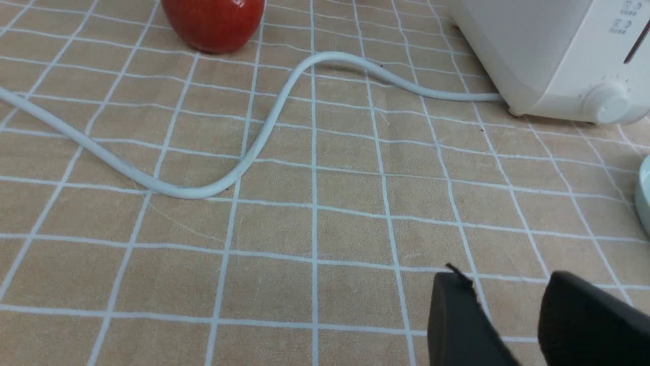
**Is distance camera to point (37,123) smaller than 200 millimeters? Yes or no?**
no

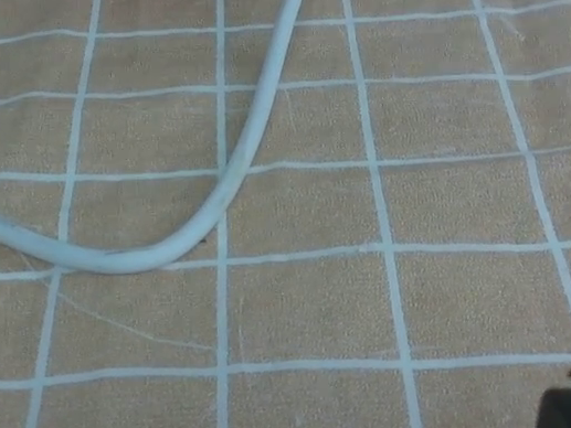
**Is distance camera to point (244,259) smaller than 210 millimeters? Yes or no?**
no

